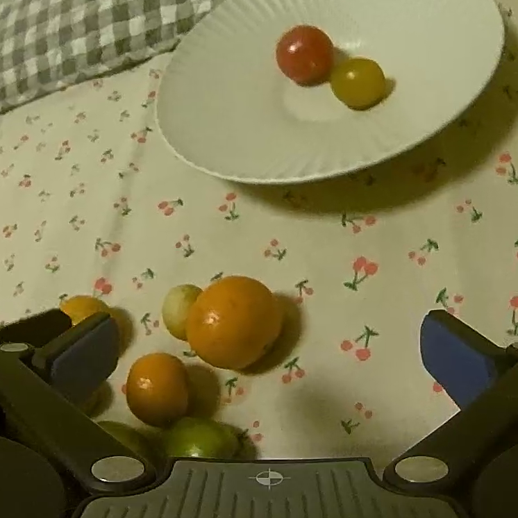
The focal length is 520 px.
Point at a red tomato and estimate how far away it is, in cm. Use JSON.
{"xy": [303, 53], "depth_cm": 30.9}
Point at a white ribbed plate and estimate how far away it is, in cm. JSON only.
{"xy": [233, 119], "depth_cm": 31.0}
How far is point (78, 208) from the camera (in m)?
0.336
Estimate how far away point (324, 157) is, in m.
0.252
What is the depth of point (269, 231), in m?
0.270
